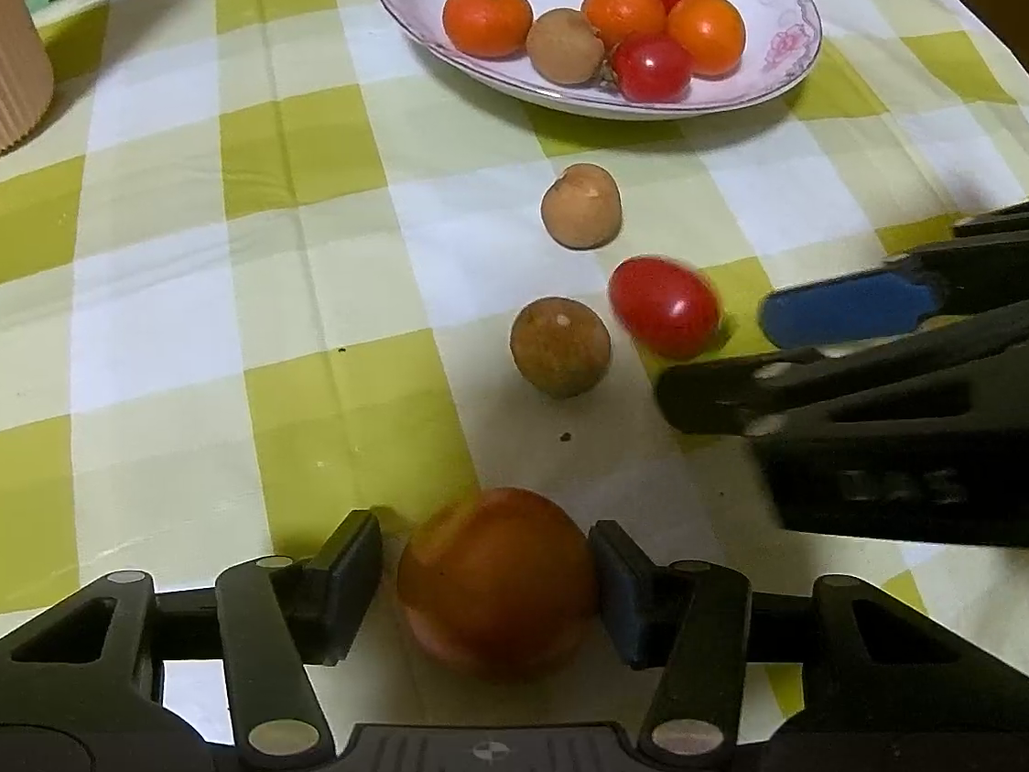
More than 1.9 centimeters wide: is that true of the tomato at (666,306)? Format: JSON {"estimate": true}
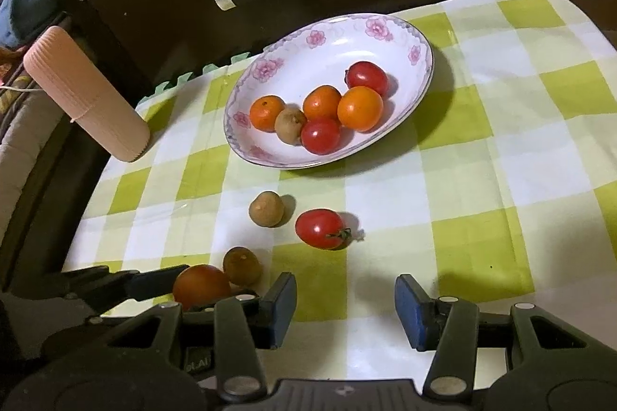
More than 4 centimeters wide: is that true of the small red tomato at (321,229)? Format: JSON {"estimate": false}
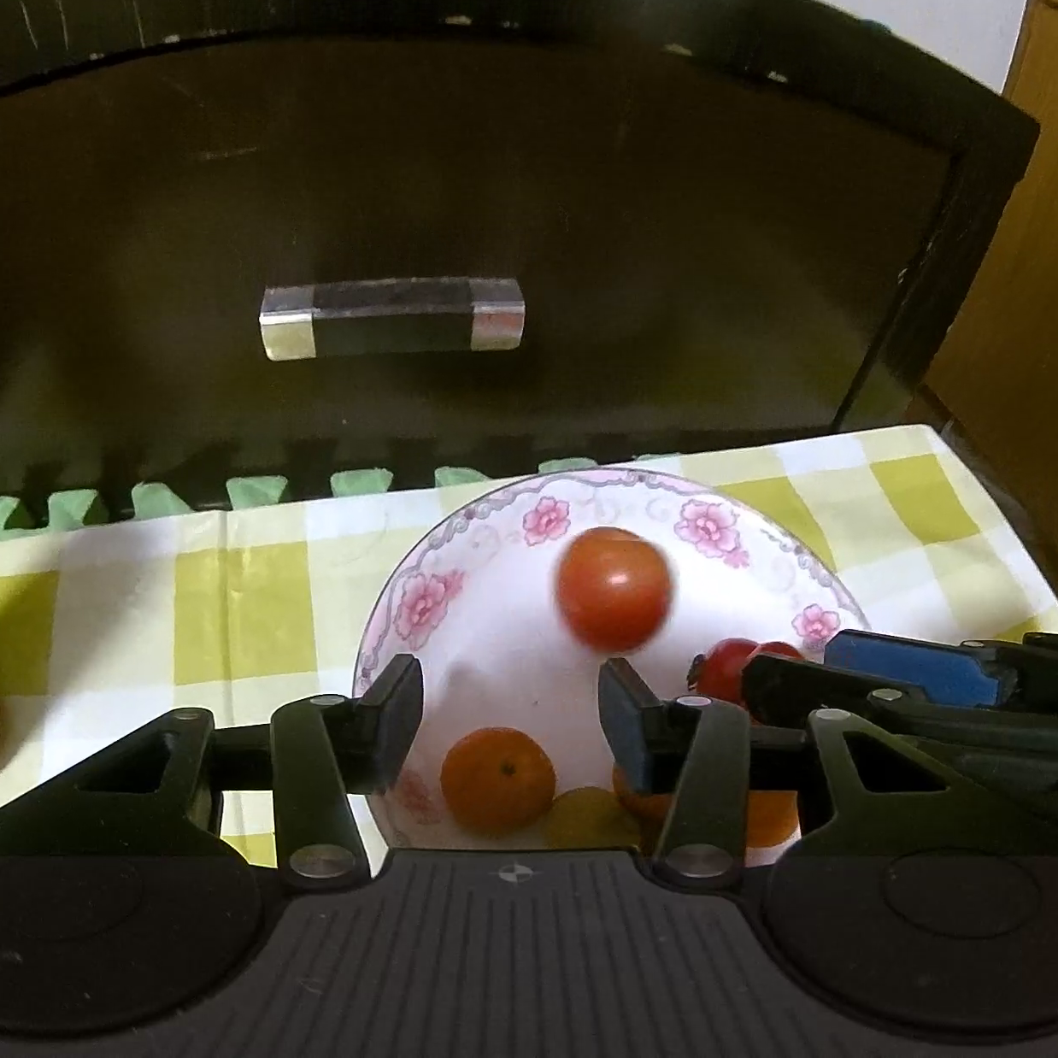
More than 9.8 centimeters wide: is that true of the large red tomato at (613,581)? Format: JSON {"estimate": false}
